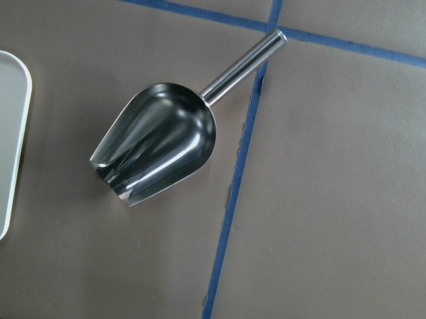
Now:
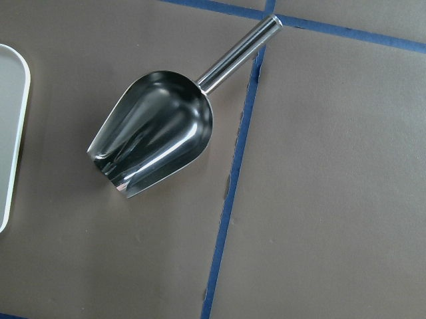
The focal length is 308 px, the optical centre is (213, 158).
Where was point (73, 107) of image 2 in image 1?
[75, 115]
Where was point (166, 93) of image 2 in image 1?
[169, 104]
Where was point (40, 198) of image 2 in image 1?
[41, 205]
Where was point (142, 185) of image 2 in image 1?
[144, 194]
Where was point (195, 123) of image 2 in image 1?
[198, 133]
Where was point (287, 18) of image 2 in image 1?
[290, 31]
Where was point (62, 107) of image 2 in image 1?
[64, 115]
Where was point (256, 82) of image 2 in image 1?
[259, 93]
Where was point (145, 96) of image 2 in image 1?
[149, 107]
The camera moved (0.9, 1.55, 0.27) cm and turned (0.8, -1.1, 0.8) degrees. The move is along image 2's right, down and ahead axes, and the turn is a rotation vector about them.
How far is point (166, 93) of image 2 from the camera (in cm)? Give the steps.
Same point in image 1: (169, 104)
Lens distortion: small
Without the rotation = (169, 104) rotated by (-0.8, 1.1, -0.8) degrees = (174, 109)
Shift in y = 109 - 93 = 16 px
Pixels from centre = 109 - 158 = -49 px
Depth = (focal length · move down - pixels from centre · move ahead) / shift = (308 · 1.55 - (-49) · 0.27) / 16 = (477.4 - (-13.23)) / 16 = 490.63 / 16 = 30.7 cm
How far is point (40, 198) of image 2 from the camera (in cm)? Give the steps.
Same point in image 1: (41, 205)
Lens distortion: small
Without the rotation = (41, 205) rotated by (-0.8, 1.1, -0.8) degrees = (49, 211)
Shift in y = 211 - 198 = 13 px
Pixels from centre = 211 - 158 = 53 px
Depth = (focal length · move down - pixels from centre · move ahead) / shift = (308 · 1.55 - 53 · 0.27) / 13 = (477.4 - 14.31) / 13 = 463.09 / 13 = 35.6 cm
